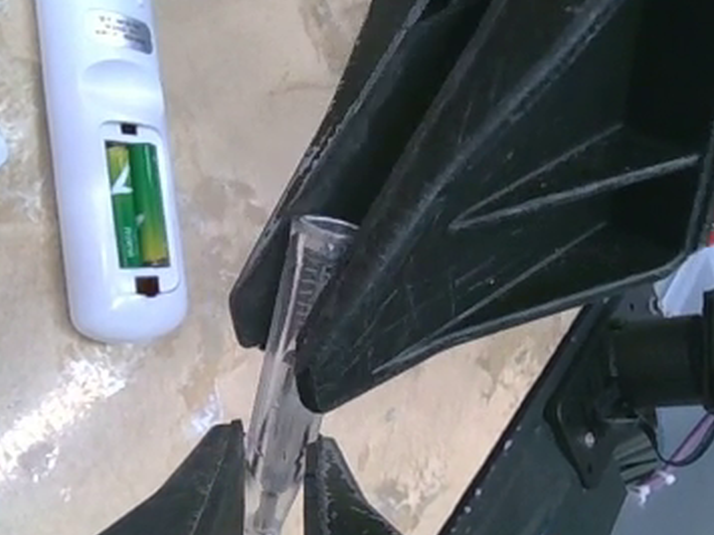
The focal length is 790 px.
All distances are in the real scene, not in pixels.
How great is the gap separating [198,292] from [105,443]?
72mm

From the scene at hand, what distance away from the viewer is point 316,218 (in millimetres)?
131

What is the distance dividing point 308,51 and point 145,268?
16.5cm

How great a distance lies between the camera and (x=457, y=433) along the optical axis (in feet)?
1.424

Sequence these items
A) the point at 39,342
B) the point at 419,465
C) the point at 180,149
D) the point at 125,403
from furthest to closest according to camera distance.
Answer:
the point at 419,465 > the point at 180,149 > the point at 125,403 > the point at 39,342

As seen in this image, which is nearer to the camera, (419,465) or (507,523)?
(419,465)

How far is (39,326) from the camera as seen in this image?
0.260 metres

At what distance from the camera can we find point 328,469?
11.8 cm

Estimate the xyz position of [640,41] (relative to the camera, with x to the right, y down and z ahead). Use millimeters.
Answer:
(46, -37, 133)

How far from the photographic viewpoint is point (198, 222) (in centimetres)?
32.0

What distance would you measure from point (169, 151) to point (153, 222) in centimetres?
4.8

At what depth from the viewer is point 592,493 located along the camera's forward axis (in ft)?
1.721

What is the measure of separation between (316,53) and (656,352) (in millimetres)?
307

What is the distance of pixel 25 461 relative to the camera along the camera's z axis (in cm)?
24.8

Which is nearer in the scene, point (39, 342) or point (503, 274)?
point (503, 274)

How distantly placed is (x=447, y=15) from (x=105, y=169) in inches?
6.71

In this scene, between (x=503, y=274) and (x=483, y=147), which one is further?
(x=503, y=274)

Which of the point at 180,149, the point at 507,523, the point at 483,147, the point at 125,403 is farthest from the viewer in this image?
the point at 507,523

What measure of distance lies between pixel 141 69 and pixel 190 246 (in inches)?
2.78

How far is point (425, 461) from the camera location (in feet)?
1.338

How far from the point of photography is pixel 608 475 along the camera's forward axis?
0.543m

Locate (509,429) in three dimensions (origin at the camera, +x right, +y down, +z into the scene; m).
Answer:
(0.092, 0.099, 0.477)

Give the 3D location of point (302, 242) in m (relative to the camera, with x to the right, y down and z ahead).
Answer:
(-0.009, -0.004, 0.127)
